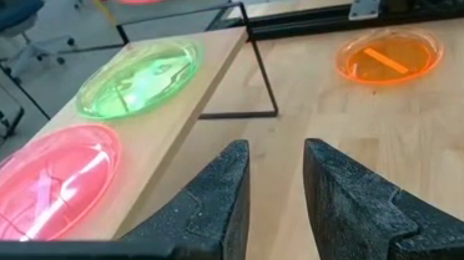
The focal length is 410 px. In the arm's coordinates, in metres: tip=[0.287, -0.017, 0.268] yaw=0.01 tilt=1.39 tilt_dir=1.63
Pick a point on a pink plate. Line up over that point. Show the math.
Pink plate: at (43, 190)
Where the gripper would land: below the picture
Offset right in the picture ≈ -0.229 m
Offset up in the picture ≈ 0.175 m
Picture right, in the arm's axes = (cos(yaw), sin(yaw)) = (cos(0.01), sin(0.01)) = (1.000, 0.010)
Picture up, in the arm's axes = (-sin(yaw), cos(yaw)) = (-0.010, 1.000)
Move = offset right × picture right + offset up × picture up = -0.229 × (1.000, 0.010) + 0.175 × (-0.010, 1.000) = (-0.231, 0.173) m
Goal = tip + move = (0.287, -0.017) + (-0.231, 0.173) = (0.056, 0.156) m
Distance to move = √((-0.231)² + 0.173²) = 0.289 m
Lined up before the move (within 0.02 m)? 0.289 ≥ 0.02, so no
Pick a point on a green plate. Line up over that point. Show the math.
Green plate: at (151, 70)
Where the gripper would land: below the picture
Offset right in the picture ≈ -0.158 m
Offset up in the picture ≈ 0.350 m
Picture right, in the arm's axes = (cos(yaw), sin(yaw)) = (cos(0.01), sin(0.01)) = (1.000, 0.010)
Picture up, in the arm's axes = (-sin(yaw), cos(yaw)) = (-0.010, 1.000)
Move = offset right × picture right + offset up × picture up = -0.158 × (1.000, 0.010) + 0.350 × (-0.010, 1.000) = (-0.162, 0.348) m
Goal = tip + move = (0.287, -0.017) + (-0.162, 0.348) = (0.125, 0.331) m
Distance to move = √((-0.162)² + 0.348²) = 0.384 m
Lined up before the move (within 0.02 m)? 0.384 ≥ 0.02, so no
